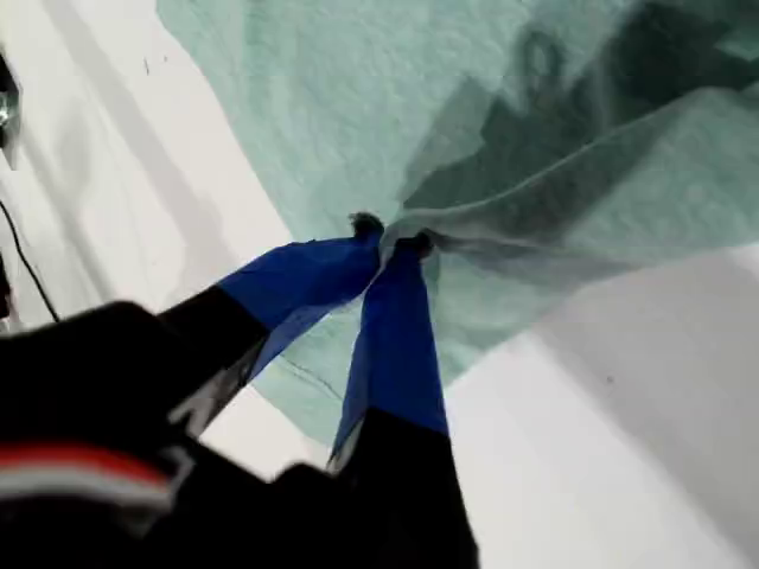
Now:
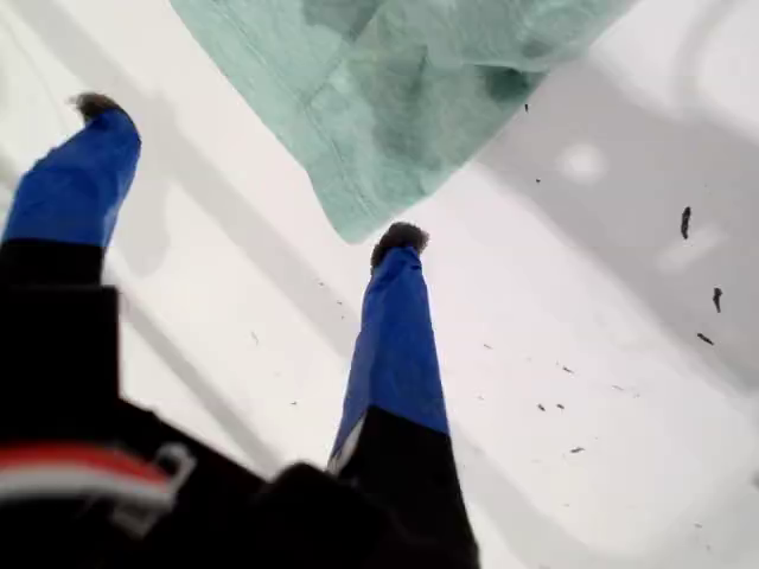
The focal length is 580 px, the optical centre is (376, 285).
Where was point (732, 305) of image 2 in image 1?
out of view
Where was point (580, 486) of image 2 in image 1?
out of view
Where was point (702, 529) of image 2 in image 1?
out of view
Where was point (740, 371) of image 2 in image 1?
out of view
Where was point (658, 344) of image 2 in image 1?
out of view
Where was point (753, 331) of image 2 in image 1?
out of view
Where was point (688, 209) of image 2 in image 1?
out of view
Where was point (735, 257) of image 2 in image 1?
out of view
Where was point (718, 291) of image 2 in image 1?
out of view
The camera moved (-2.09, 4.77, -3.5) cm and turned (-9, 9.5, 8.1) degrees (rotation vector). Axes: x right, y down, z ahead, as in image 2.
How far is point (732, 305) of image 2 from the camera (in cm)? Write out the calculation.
In image 1: out of view, so can't triangulate
Depth ≈ 18.8 cm
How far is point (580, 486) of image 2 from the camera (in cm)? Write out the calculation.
In image 1: out of view, so can't triangulate
Depth ≈ 27.2 cm
